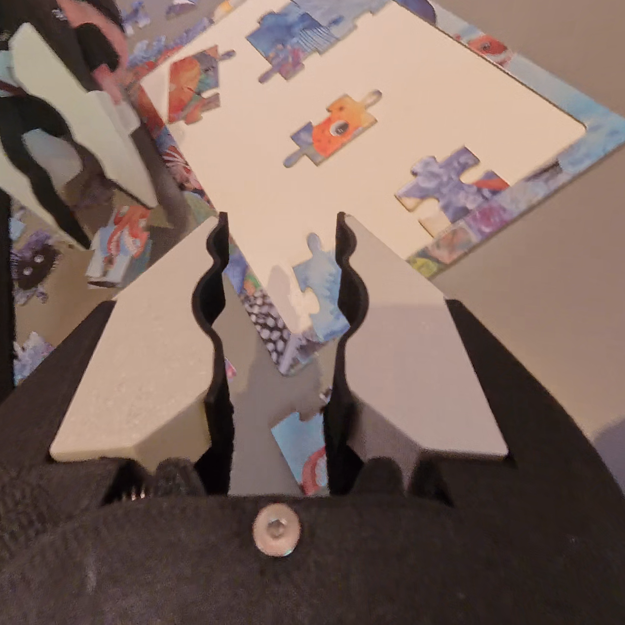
Q: What depth would a depth sensor at the camera report for the spot at pixel (293, 297) (m)? A rough figure will do. Leave out the unit.
A: 0.23
Q: Who's farther from the camera here, the spot at pixel (211, 151) or the spot at pixel (3, 413)?
A: spot at pixel (211, 151)
Q: Order the spot at pixel (405, 147) and the spot at pixel (261, 21) by distance to the camera: which is closest?
A: spot at pixel (405, 147)
Q: the spot at pixel (138, 504) vs the spot at pixel (242, 396), which is further away
A: spot at pixel (242, 396)
Q: How far does the spot at pixel (242, 396) sit from the spot at pixel (138, 504) (m)? A rough figure will do. Leave out the unit.
A: 0.17
Q: Estimate how far the spot at pixel (211, 151) lies from the spot at pixel (3, 413) in the physical scene. Use m. A rough figure will do. Leave out the unit.
A: 0.24
